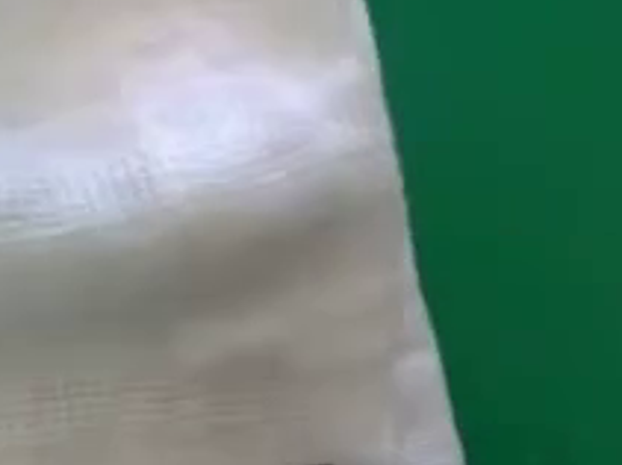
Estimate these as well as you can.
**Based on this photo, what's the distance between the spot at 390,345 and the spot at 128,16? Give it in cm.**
5.6 cm.

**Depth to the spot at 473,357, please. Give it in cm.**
12.1 cm.

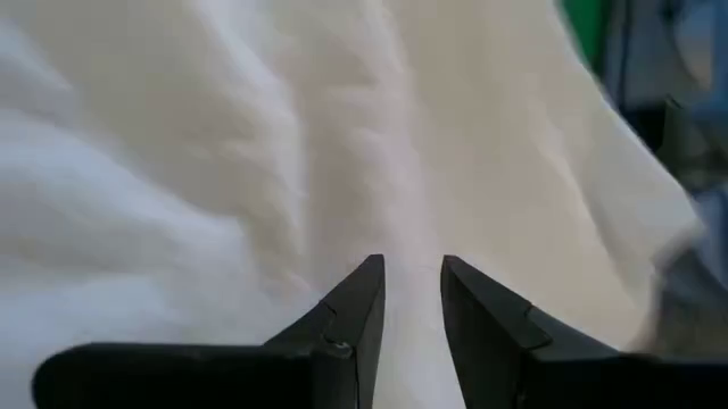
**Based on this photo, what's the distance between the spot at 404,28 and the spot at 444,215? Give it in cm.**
9.5 cm.

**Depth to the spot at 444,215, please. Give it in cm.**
18.9 cm.

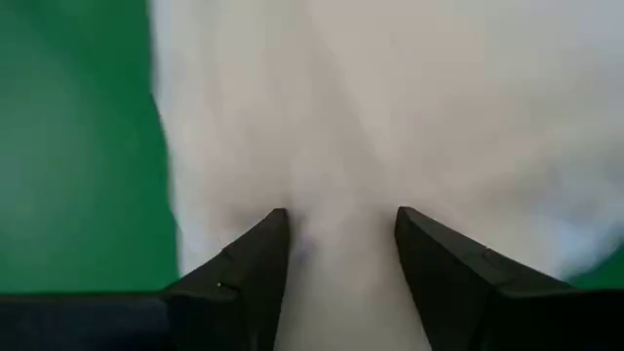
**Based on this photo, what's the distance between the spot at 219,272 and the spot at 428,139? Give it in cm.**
9.1 cm.

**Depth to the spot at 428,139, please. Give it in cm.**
12.0 cm.

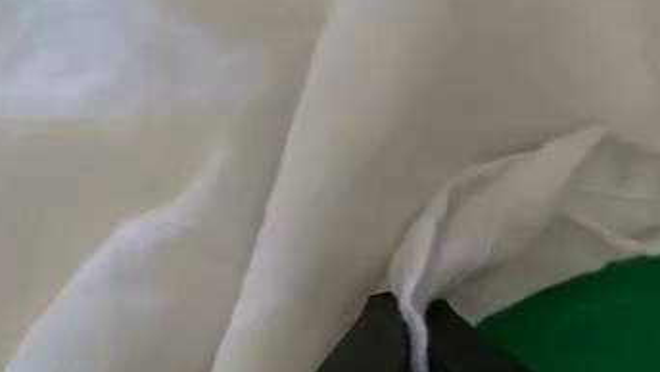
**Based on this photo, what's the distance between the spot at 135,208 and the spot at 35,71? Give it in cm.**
4.2 cm.

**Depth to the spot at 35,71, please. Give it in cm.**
14.8 cm.

